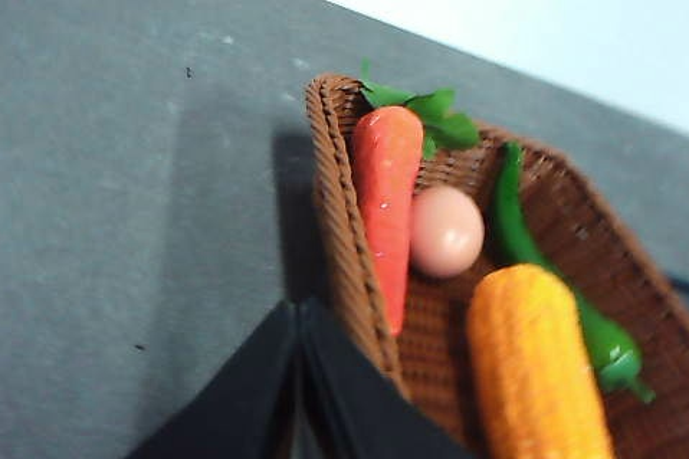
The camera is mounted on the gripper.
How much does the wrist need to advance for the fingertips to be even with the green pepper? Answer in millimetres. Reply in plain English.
The green pepper is 155 millimeters ahead.
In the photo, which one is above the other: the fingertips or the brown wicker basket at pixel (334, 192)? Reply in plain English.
In the photo, the brown wicker basket at pixel (334, 192) is above the fingertips.
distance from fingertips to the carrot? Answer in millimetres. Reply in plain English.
Around 219 millimeters, I'd say.
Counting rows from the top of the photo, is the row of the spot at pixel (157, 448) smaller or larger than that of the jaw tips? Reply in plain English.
The row number is larger for the spot at pixel (157, 448).
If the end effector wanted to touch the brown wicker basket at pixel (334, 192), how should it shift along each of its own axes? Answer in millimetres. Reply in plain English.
You'd move 15 millimeters to the right, 44 millimeters down and 163 millimeters forward.
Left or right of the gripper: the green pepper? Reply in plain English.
Right for the green pepper.
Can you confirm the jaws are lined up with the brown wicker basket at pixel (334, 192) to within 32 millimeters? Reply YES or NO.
NO.
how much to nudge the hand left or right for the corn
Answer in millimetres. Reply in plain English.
Probably 94 millimeters to the right.
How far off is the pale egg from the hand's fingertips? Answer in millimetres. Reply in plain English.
About 227 millimeters straight-line.
